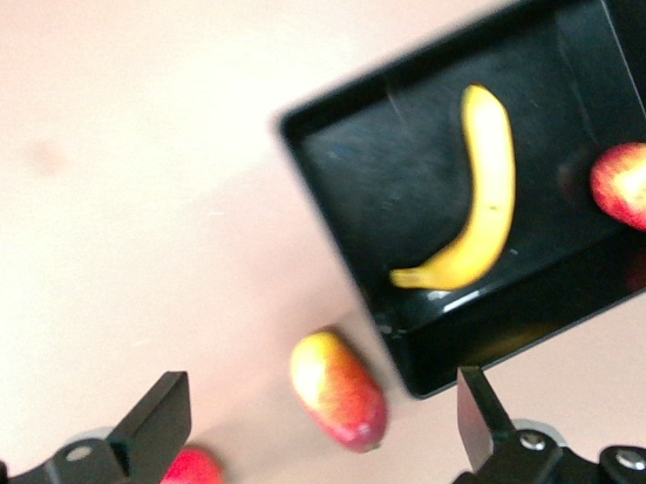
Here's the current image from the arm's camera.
<question>Along the gripper's forward direction, how far do the fingertips have left to the mango? Round it. Write numbers in words.</question>
<answer>twenty-two centimetres</answer>
<question>In the wrist-mounted camera's picture, how far above or below the tool's aim does the mango appear? Round it. Write numbers in words.</question>
<answer>twelve centimetres down</answer>
